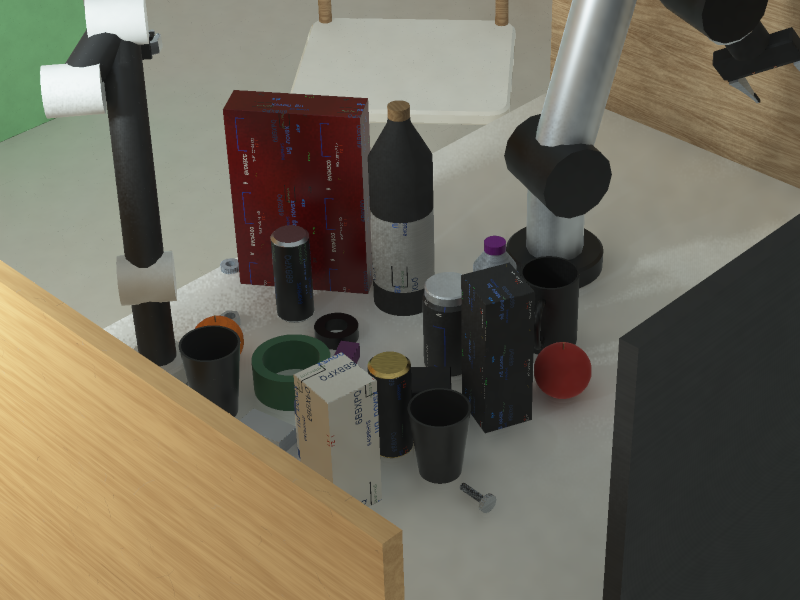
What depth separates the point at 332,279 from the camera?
7.608 feet

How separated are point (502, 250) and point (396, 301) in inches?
7.01

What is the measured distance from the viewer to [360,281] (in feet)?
7.586

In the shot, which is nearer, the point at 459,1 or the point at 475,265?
the point at 475,265

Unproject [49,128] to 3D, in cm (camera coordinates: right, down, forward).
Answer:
(-88.6, -43.3, 408.1)

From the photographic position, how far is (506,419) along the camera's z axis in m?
2.063

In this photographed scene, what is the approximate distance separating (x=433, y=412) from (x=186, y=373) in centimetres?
32.3

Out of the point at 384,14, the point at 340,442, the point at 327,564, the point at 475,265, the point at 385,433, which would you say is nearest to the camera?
the point at 327,564

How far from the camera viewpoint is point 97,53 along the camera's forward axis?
77.19 inches

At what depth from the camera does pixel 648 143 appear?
104.60 inches

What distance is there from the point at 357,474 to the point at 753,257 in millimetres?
666

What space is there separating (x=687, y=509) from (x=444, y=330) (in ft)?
2.188

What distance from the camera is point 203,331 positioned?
208.2 cm

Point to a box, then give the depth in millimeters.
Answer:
(340, 426), 1856 millimeters

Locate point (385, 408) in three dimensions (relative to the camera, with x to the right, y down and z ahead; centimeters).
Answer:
(-1.8, 13.3, 197.7)

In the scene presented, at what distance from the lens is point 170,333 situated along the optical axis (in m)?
2.125

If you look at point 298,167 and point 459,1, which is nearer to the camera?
point 298,167

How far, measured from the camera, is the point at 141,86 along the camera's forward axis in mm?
2003

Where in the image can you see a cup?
(439, 433)
